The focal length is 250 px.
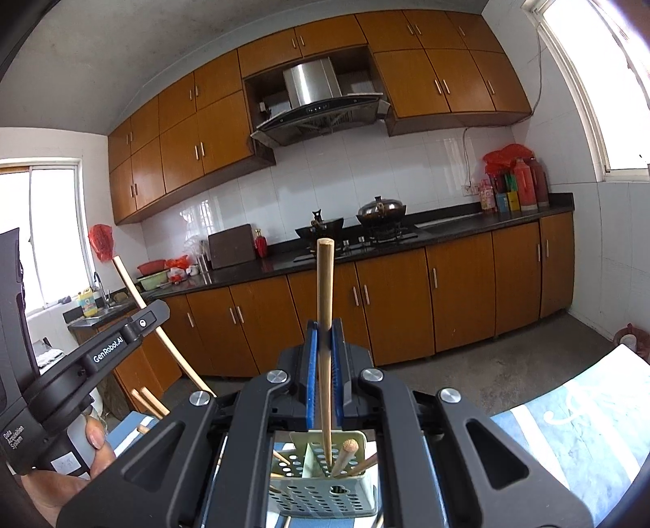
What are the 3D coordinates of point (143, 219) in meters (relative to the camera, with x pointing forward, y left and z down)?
(2.000, 1.815, -0.443)

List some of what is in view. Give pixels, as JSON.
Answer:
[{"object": "holder", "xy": [358, 502]}]

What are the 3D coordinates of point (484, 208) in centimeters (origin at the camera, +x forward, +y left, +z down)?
(154.3, -116.5, -40.8)

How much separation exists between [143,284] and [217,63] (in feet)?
6.470

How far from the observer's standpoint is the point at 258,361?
1504mm

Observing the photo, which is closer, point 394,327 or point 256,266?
point 394,327

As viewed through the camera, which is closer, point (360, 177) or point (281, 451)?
point (281, 451)

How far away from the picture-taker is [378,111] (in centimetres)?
139.8

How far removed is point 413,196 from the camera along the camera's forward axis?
169.2cm

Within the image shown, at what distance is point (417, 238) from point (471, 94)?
1.069m

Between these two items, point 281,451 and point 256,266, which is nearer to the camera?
point 281,451

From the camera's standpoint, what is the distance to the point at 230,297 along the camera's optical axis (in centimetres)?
142.8

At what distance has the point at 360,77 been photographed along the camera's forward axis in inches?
61.06

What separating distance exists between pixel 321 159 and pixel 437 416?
1.868 m

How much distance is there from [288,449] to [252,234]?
1.781 metres

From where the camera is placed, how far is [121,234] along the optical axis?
5.988ft

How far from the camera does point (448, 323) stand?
1285 mm

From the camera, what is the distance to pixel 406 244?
1225 millimetres
